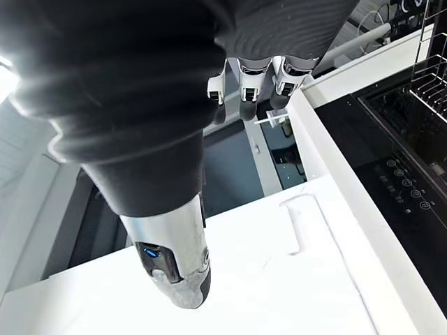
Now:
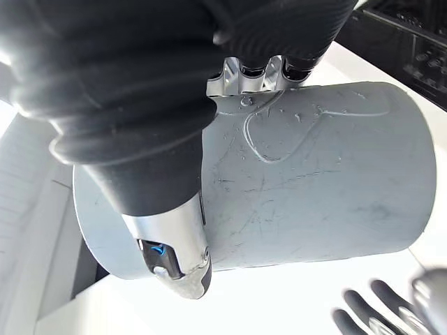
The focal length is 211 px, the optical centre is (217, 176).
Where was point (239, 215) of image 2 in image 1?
out of view
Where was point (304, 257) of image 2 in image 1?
out of view
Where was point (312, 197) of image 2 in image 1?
out of view
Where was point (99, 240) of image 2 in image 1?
out of view
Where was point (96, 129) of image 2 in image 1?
on the gripper
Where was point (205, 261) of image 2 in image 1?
on the gripper
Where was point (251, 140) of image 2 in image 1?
out of view
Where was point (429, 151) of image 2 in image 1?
out of view
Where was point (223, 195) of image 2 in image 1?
out of view
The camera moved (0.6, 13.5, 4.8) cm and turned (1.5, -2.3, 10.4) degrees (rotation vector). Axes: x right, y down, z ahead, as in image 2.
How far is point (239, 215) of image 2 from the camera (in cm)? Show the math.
In image 1: out of view, so can't triangulate
Depth by eye: about 8.3 cm
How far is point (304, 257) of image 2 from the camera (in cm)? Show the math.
In image 1: out of view, so can't triangulate
Depth by eye: about 9.1 cm
